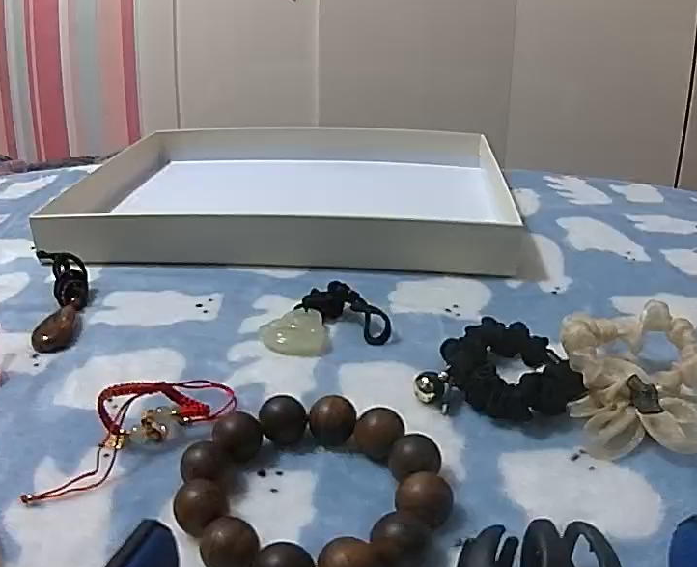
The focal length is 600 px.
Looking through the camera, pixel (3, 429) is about 23.1 centimeters away.
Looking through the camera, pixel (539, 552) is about 14.2 centimeters away.
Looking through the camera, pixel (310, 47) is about 117.7 centimeters away.
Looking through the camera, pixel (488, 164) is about 49.5 centimeters away.
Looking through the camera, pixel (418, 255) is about 35.6 centimeters away.
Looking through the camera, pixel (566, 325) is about 25.6 centimeters away.
